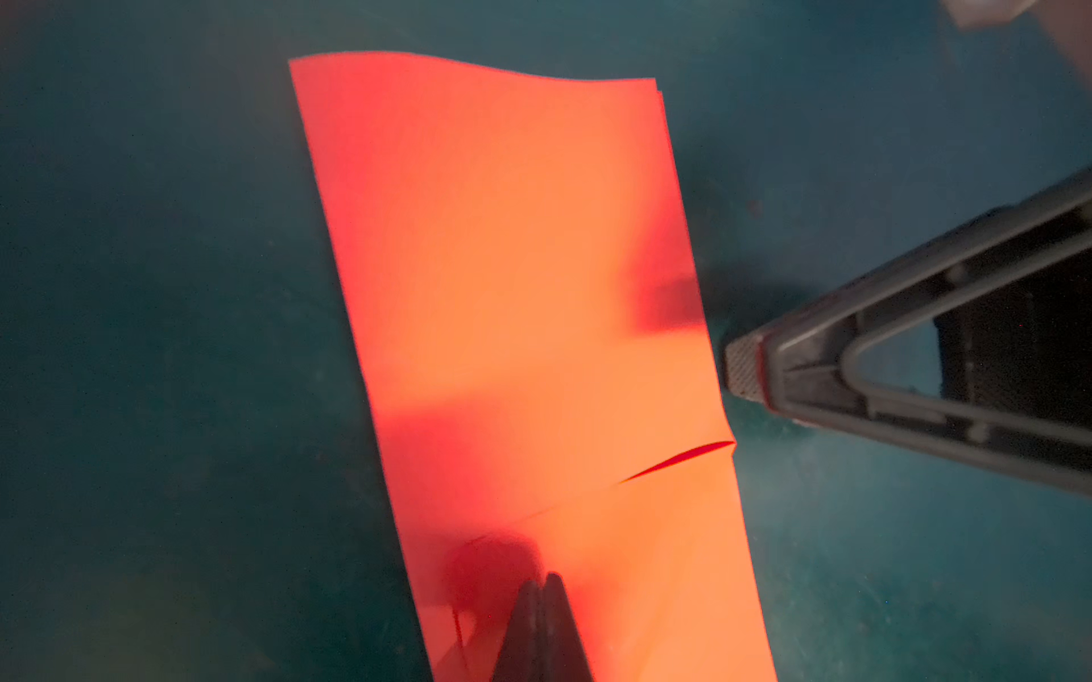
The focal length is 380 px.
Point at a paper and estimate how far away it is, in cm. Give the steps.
Pixel: (498, 186)
Edge pixels: (371, 403), (707, 333)
Size in pixels = sqrt((707 - 371)**2 + (403 - 333)**2) = 343 px
True size ~ 9.5 cm
Depth = focal length * true size / size in pixels = 380 * 9.5 / 343 = 10.5 cm
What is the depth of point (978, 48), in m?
0.169
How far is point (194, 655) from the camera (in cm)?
7.5
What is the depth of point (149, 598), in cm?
7.3
